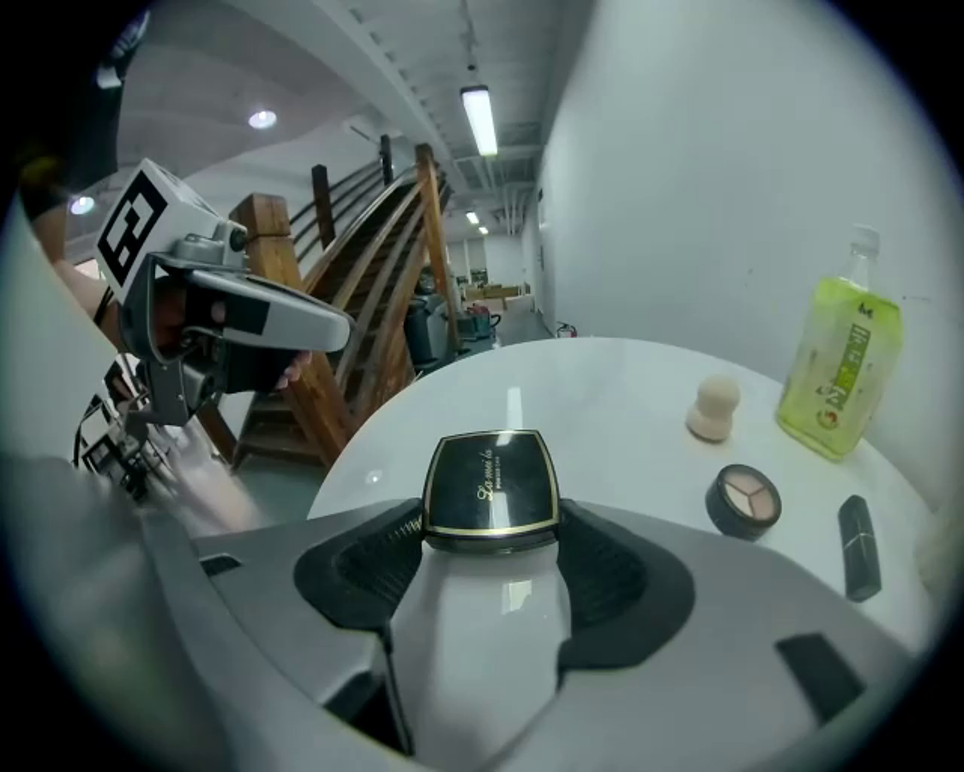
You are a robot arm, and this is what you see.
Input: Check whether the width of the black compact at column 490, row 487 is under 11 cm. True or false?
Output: True.
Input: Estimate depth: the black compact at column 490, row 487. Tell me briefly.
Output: The black compact at column 490, row 487 sits about 10.1 cm away.
